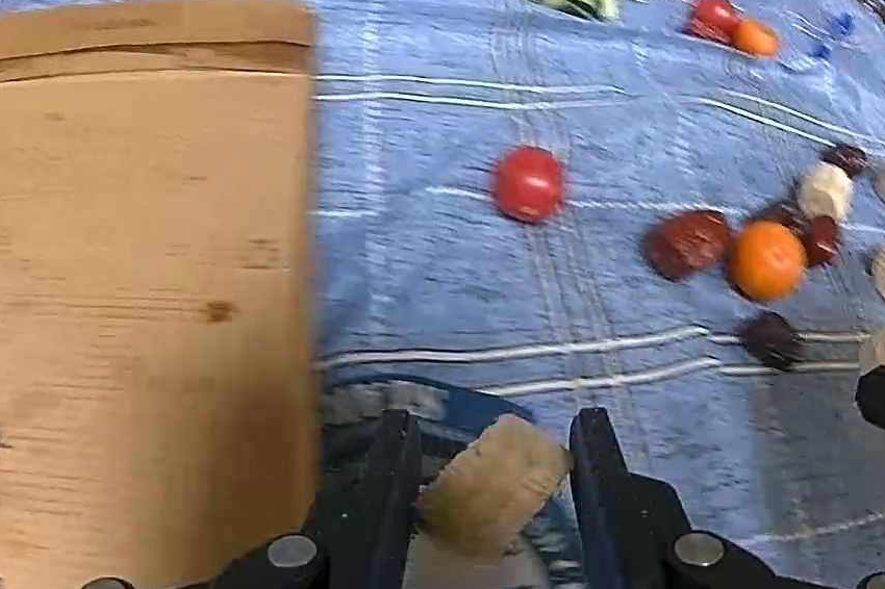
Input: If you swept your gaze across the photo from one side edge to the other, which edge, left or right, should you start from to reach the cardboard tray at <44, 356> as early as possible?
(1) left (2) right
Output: 1
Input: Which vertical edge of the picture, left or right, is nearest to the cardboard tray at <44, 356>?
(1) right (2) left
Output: 2
